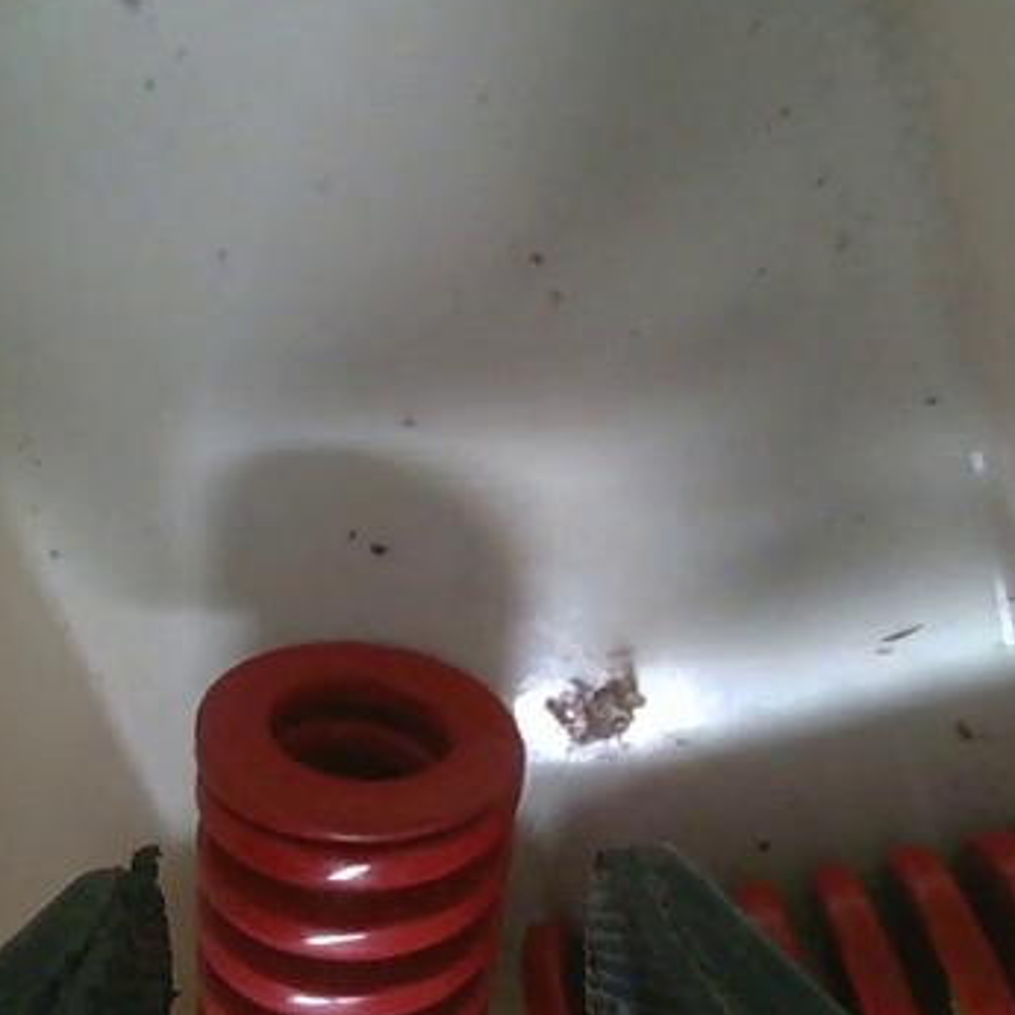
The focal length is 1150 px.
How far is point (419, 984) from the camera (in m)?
0.097
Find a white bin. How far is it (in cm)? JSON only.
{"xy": [25, 275], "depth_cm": 10.7}
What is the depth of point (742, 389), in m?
0.102
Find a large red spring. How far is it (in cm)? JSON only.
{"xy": [310, 1010], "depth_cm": 9.6}
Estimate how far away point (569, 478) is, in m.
0.107
